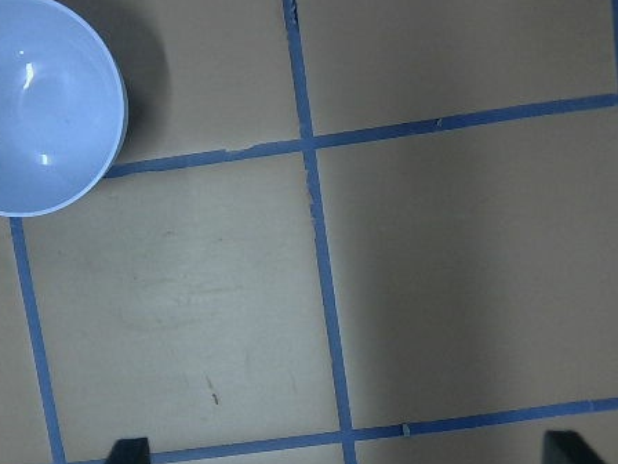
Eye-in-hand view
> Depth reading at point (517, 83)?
The depth at point (517, 83) is 47.6 centimetres.
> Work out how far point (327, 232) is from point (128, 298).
As the crow flies, point (327, 232) to point (128, 298) is 16.6 centimetres.
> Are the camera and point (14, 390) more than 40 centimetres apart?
yes
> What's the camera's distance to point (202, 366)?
Seen from the camera, point (202, 366) lies at a depth of 51.3 centimetres.
